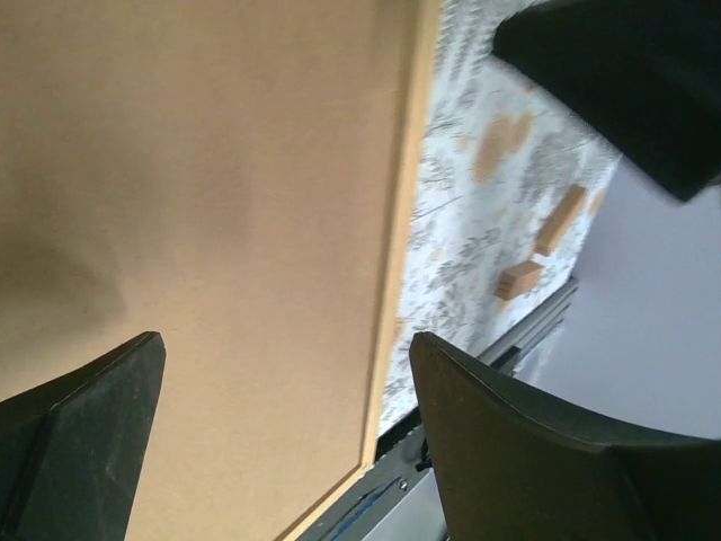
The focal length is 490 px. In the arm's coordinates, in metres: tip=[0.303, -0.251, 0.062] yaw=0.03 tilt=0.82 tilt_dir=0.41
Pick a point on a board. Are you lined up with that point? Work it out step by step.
Board: pixel (156, 169)
Going straight down, the gripper lands at: (198, 274)
Error right in the picture ≈ -0.010 m
Error up in the picture ≈ 0.043 m
Picture right, in the arm's axes = (cos(yaw), sin(yaw)) = (cos(0.03), sin(0.03)) = (1.000, 0.030)
Picture up, in the arm's axes = (-sin(yaw), cos(yaw)) = (-0.030, 1.000)
Move = error right * picture right + error up * picture up = -0.010 * (1.000, 0.030) + 0.043 * (-0.030, 1.000) = (-0.011, 0.043) m
Goal = tip + move = (0.303, -0.251) + (-0.011, 0.043) = (0.292, -0.208) m
Length of the move = sqrt((-0.011)^2 + 0.043^2) = 0.044 m
Lined up (within 0.02 m)? 0.044 >= 0.02, so no
